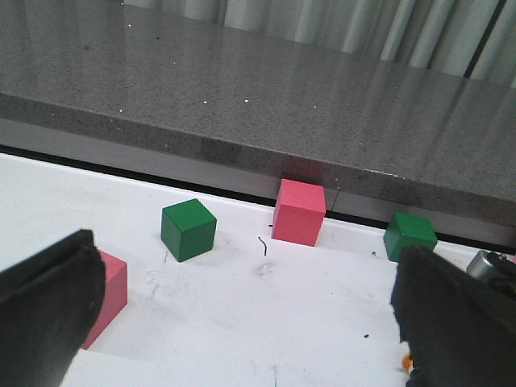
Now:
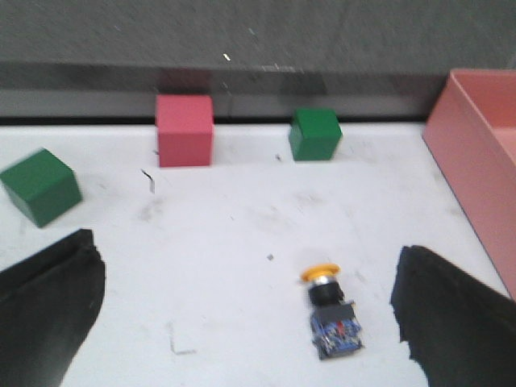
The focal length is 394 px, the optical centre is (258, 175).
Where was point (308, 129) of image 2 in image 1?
[406, 228]
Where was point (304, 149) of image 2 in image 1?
[400, 246]
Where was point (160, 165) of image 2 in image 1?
[273, 237]
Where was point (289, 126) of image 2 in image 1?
[384, 230]
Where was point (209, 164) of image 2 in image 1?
[313, 244]
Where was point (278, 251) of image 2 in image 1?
[373, 332]
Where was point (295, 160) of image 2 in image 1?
[389, 259]
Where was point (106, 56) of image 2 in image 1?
[251, 143]
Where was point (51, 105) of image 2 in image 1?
[197, 173]
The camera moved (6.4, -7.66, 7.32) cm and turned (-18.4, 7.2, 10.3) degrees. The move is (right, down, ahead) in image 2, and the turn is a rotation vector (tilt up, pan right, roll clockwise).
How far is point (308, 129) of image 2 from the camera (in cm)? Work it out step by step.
In image 1: (406, 228)
Lens distortion: small
Corrected for the turn = (406, 228) rotated by (18.4, -7.2, -10.3) degrees = (349, 79)
Parallax in y = 79 - 129 = -50 px
Pixels from centre = 79 - 175 = -96 px
Depth = (focal length · move down - pixels from centre · move ahead) / parallax = (394 · (-7.66) - (-96) · 7.32) / (-50) = (-3018.04 - (-702.72)) / (-50) = -2315.32 / (-50) = 46.3 cm
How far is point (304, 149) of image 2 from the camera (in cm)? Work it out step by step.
In image 1: (400, 246)
Lens distortion: small
Corrected for the turn = (400, 246) rotated by (18.4, -7.2, -10.3) degrees = (345, 97)
Parallax in y = 97 - 149 = -52 px
Pixels from centre = 97 - 175 = -78 px
Depth = (focal length · move down - pixels from centre · move ahead) / parallax = (394 · (-7.66) - (-78) · 7.32) / (-52) = (-3018.04 - (-570.96)) / (-52) = -2447.08 / (-52) = 47.1 cm
